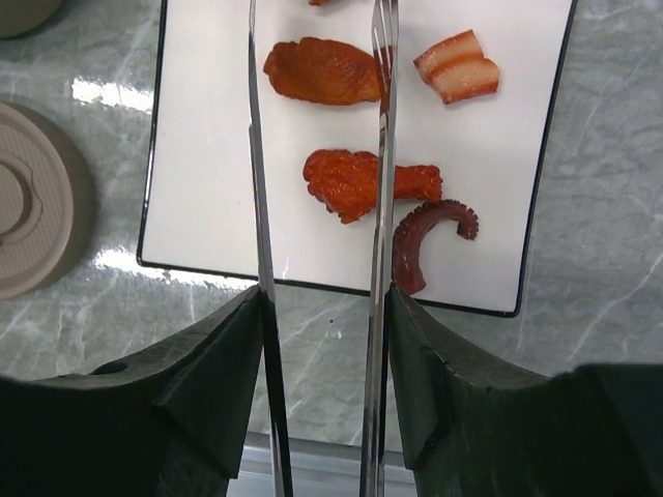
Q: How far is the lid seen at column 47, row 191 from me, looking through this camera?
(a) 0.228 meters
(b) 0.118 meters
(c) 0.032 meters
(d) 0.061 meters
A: (a)
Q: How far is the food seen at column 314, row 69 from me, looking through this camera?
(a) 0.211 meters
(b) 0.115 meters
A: (a)
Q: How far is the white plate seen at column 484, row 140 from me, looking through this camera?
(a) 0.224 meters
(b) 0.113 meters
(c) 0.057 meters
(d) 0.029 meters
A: (a)
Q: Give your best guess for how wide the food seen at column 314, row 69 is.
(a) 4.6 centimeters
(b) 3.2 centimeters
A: (b)
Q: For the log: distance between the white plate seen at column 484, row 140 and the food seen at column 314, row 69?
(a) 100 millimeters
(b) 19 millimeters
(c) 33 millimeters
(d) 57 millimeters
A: (a)
